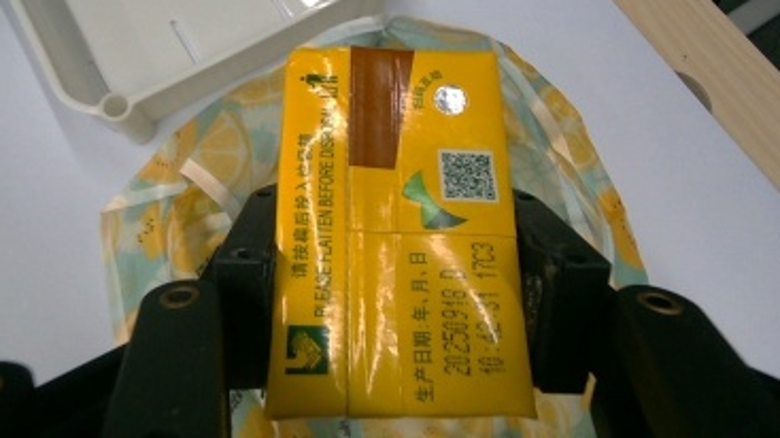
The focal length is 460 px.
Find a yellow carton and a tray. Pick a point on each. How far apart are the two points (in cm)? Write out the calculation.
Yellow carton: pixel (398, 330), depth ≈ 7.6 cm
Tray: pixel (154, 11), depth ≈ 29.5 cm
Difference across the image ≈ 18.7 cm
Depth difference = 29.5 - 7.6 = 21.9 cm
Distance = sqrt(difference across the image^2 + depth difference^2) = sqrt(18.7^2 + 21.9^2) = 28.8 cm
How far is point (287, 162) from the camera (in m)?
0.09
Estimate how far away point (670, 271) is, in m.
0.27
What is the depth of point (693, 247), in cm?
27.2
